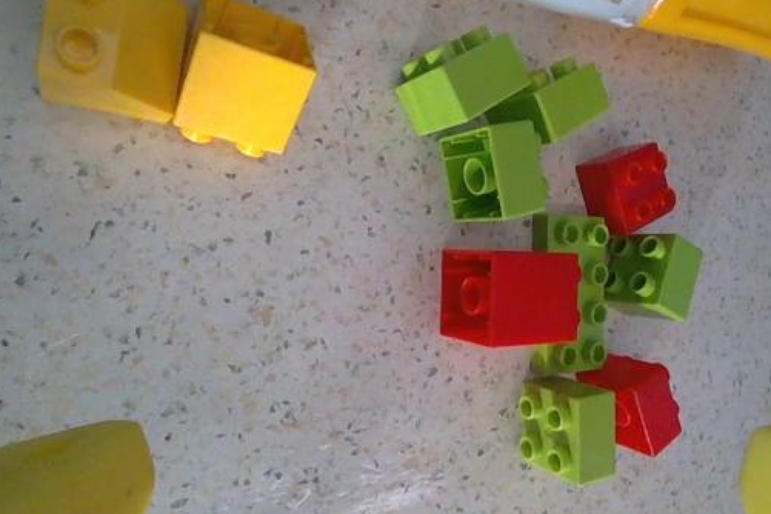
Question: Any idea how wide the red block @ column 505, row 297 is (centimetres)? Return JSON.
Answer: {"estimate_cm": 3.1}

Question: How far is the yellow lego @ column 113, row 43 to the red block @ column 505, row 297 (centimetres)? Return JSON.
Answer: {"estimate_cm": 13.2}

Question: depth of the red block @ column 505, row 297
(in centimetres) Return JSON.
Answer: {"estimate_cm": 19.8}

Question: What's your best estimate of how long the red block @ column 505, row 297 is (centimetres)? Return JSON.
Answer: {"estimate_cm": 4.8}

